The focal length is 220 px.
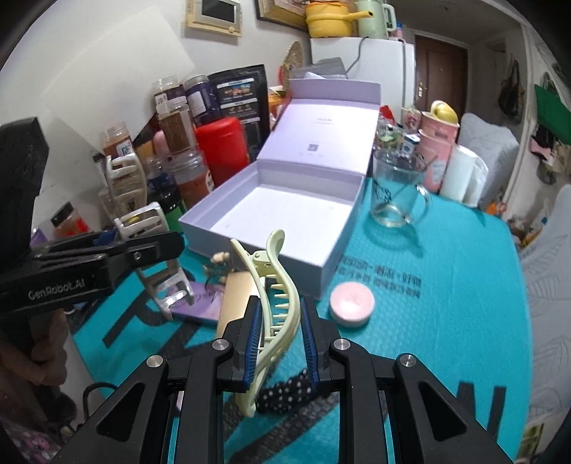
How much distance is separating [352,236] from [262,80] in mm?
405

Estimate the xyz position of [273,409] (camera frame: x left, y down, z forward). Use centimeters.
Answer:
(0.7, 14.9, 15.6)

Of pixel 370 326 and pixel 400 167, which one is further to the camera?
pixel 400 167

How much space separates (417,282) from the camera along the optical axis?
247 mm

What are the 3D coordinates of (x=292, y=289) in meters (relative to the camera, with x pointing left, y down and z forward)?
(-0.006, 0.024, 0.114)

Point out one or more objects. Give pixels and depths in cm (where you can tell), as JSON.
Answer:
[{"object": "teal-covered table", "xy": [446, 285], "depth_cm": 23.4}, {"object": "open lavender cardboard box", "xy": [285, 213], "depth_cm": 37.4}, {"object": "slim pale-yellow plastic hair clip", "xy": [274, 285]}]

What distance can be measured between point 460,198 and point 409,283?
288 millimetres

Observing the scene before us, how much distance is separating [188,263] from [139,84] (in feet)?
1.294

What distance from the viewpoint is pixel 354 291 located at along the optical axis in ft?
0.749

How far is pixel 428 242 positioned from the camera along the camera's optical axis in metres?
0.296

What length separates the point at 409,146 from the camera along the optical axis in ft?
1.698

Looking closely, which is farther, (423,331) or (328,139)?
(328,139)

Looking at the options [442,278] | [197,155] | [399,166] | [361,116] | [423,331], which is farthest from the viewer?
[361,116]

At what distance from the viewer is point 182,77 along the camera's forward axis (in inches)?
15.27

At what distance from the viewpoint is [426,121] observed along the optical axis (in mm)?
322

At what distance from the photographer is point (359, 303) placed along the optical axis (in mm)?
216

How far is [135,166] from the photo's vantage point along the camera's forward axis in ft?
0.421

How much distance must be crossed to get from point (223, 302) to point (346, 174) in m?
0.289
